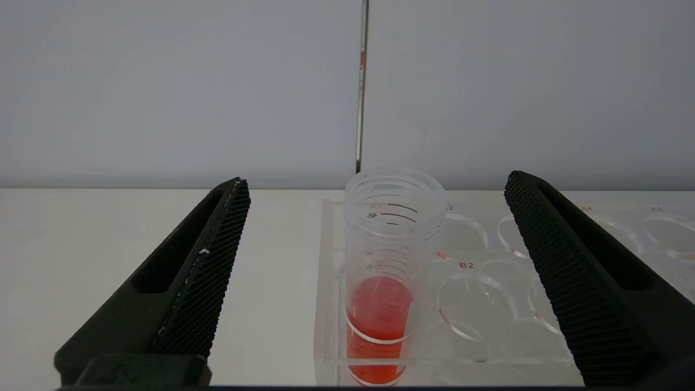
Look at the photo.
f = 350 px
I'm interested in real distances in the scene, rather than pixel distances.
**Question:** How far is it from pixel (357, 152) over to pixel (436, 319)?
**Answer:** 143 mm

**Question:** Tell me how far into the scene pixel (322, 349) sits, measured from the camera.
**Answer:** 183 mm

**Question:** I'd like the distance from the camera to pixel (436, 319).
**Answer:** 201 mm

**Question:** Determine whether pixel (636, 144) is located at a distance greater than 120 mm from the camera. Write 1 for yes and 0 for no.
**Answer:** 1

**Question:** Work out how far pixel (322, 349) is from pixel (181, 89).
**Answer:** 199 mm

